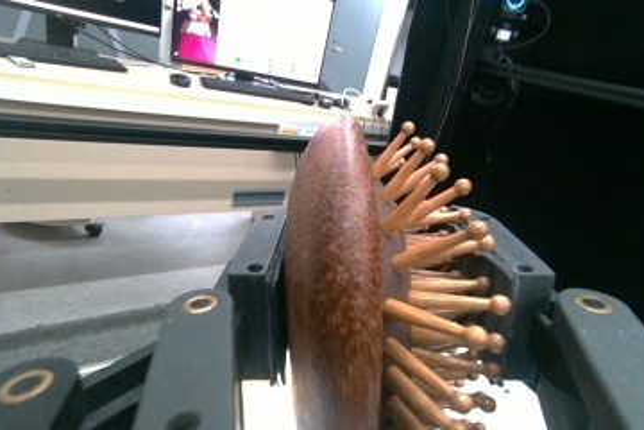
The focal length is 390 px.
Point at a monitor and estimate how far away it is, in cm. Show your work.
Location: (254, 38)
Edge pixels: (172, 23), (326, 43)
Apparent size = √((326 − 172)² + (43 − 23)²) = 155 px
Actual size ≈ 61.0 cm
Distance from the camera = focal length × actual size ÷ apparent size = 390 × 61.0 ÷ 155 = 153.5 cm
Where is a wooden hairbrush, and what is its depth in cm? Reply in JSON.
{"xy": [376, 305], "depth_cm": 6.9}
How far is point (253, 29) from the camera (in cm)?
149.4
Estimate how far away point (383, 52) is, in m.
4.617
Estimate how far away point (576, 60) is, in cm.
108.9
